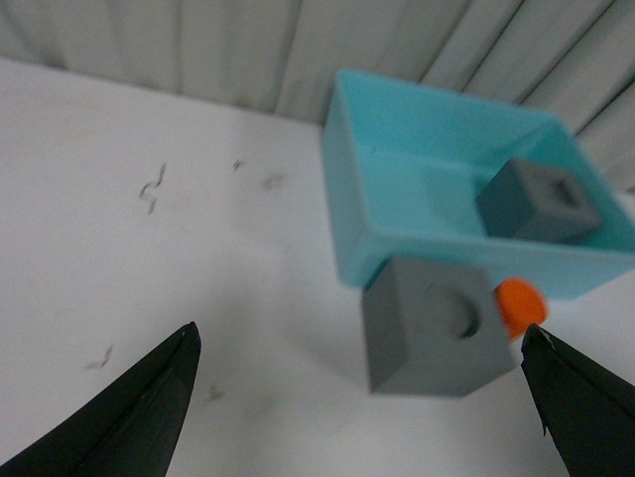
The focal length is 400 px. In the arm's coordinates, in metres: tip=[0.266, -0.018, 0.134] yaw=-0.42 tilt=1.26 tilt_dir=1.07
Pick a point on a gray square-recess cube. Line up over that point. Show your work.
Gray square-recess cube: pixel (438, 342)
Going straight down, the gripper lands: below the picture
Offset right in the picture ~ 0.123 m
Offset up in the picture ~ 0.088 m
Picture right, in the arm's axes = (cos(yaw), sin(yaw)) = (cos(-0.42), sin(-0.42)) = (0.913, -0.408)
Picture up, in the arm's axes = (-sin(yaw), cos(yaw)) = (0.408, 0.913)
Move = offset right * picture right + offset up * picture up = 0.123 * (0.913, -0.408) + 0.088 * (0.408, 0.913) = (0.148, 0.030) m
Target = tip + move = (0.266, -0.018) + (0.148, 0.030) = (0.414, 0.012) m
Length of the move = sqrt(0.148**2 + 0.030**2) = 0.151 m
Lined up already (within 0.02 m)? 0.151 >= 0.02, so no
